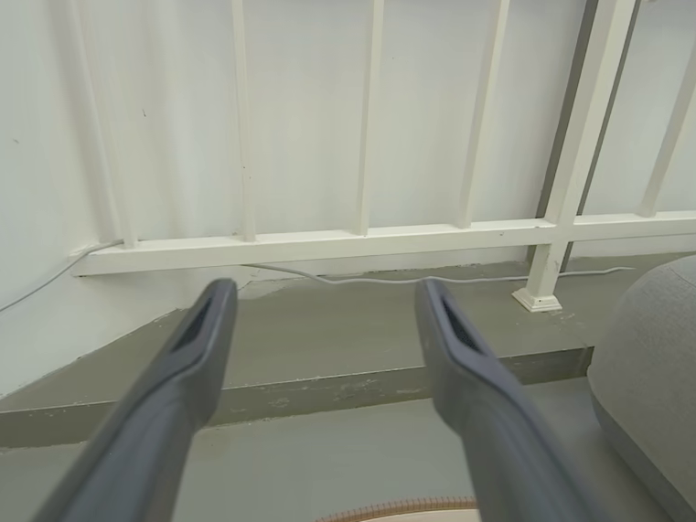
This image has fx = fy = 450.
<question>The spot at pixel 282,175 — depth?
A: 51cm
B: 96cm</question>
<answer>B</answer>
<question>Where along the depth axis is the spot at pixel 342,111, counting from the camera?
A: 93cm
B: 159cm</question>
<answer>A</answer>
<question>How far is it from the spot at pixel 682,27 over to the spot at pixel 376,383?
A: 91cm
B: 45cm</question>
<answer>A</answer>
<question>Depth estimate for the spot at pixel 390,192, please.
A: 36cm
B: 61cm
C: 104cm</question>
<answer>C</answer>
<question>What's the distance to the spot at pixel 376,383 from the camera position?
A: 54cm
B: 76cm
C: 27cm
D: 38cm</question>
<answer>B</answer>
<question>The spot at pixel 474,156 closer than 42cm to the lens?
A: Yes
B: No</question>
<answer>B</answer>
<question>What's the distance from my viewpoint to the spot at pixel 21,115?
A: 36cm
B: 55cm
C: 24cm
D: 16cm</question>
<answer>B</answer>
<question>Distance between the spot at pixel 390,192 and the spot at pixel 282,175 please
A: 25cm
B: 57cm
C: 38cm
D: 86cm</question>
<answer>A</answer>
